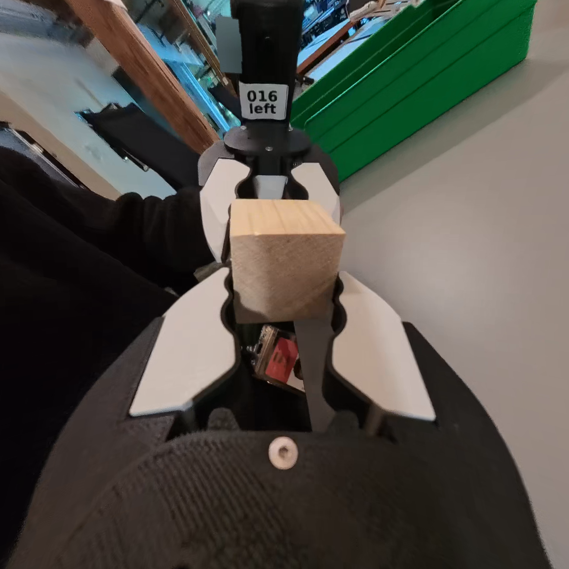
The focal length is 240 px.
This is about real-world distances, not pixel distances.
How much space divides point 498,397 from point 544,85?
34.0 centimetres

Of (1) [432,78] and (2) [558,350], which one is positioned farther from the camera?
(1) [432,78]

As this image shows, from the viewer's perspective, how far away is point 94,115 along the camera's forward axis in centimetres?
79.9

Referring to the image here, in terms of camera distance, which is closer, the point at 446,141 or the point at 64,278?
the point at 64,278

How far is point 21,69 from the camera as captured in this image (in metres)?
3.063

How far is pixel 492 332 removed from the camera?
15.1 cm

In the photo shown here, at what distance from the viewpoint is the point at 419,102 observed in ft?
1.032

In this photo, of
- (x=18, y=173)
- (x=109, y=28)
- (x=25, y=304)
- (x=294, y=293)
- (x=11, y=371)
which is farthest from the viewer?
(x=109, y=28)

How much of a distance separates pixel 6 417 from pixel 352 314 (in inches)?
9.17

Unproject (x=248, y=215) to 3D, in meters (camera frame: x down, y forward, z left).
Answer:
(-0.033, 0.116, 0.017)

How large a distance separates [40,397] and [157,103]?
6.128 feet

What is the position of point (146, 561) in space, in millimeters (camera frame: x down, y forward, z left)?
(43, 38, 21)

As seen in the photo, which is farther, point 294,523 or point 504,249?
point 504,249

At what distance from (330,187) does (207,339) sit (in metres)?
0.140

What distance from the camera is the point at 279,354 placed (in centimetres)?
26.4

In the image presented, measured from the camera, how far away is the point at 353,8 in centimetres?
92.1

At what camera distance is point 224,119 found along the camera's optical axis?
4773 millimetres

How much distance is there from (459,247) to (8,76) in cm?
496.1

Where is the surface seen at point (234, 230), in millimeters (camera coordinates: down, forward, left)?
(-23, 102, 21)

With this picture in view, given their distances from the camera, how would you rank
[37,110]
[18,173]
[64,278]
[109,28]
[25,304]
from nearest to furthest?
[25,304]
[64,278]
[18,173]
[109,28]
[37,110]

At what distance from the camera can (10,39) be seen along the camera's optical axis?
313.8 centimetres

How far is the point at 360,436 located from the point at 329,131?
1.181 feet

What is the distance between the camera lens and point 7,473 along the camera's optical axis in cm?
15.1
